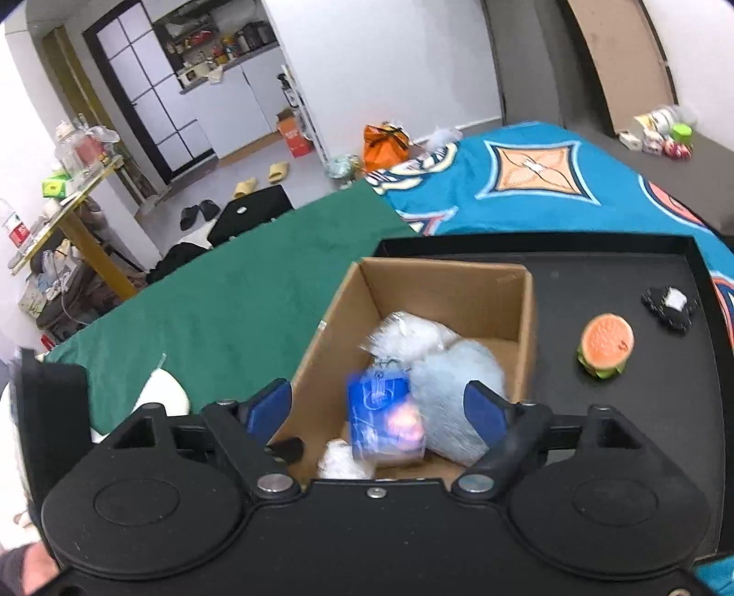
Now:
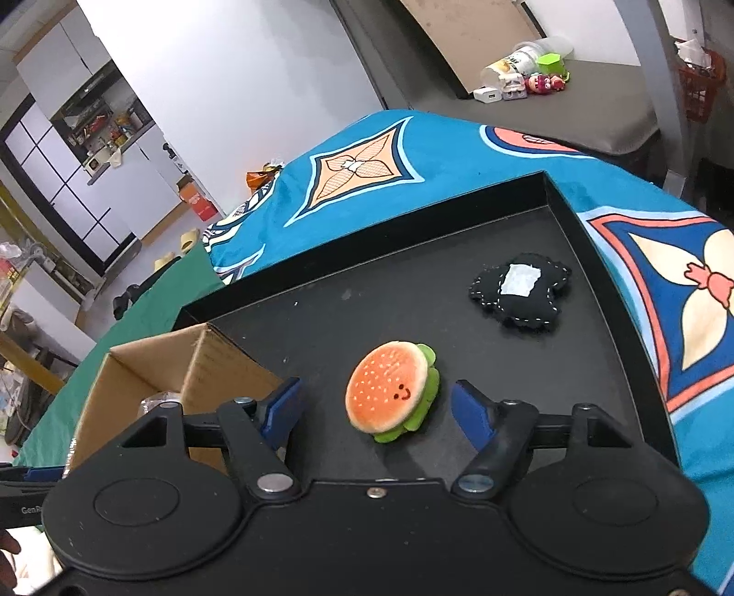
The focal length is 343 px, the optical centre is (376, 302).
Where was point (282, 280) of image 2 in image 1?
[498, 245]
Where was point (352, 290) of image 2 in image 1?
[558, 273]
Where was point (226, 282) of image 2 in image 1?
[415, 228]
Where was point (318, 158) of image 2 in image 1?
[494, 146]
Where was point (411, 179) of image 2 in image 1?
[589, 200]
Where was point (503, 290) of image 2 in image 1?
[666, 303]
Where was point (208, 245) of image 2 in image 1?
[378, 188]
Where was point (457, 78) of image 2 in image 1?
[610, 117]
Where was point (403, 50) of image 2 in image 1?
[572, 77]
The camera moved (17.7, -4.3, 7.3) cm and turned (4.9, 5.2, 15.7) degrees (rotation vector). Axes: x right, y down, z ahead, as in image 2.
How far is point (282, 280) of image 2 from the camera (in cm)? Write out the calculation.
Same point in image 1: (498, 245)
Lens distortion: too large to triangulate
Depth by eye ≈ 31.6 cm
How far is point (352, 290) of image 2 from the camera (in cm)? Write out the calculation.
Same point in image 1: (558, 273)
Lens distortion: too large to triangulate
Depth by eye ≈ 28.4 cm
